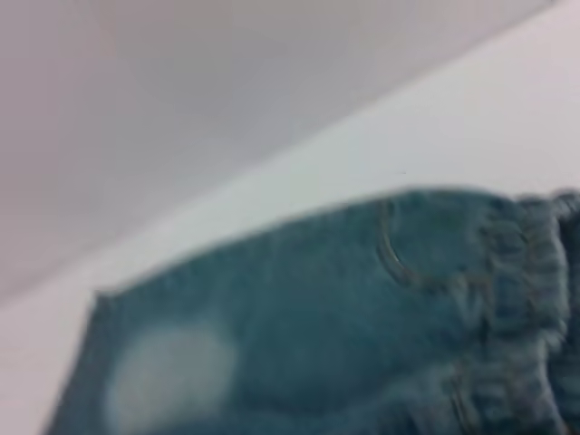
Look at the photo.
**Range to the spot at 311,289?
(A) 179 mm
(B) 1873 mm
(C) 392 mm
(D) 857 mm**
C

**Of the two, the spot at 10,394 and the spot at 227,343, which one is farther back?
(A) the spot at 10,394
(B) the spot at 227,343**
A

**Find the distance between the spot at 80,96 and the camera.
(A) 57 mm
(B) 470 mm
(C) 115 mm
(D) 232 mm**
B

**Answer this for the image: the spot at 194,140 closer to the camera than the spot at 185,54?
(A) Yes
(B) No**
B

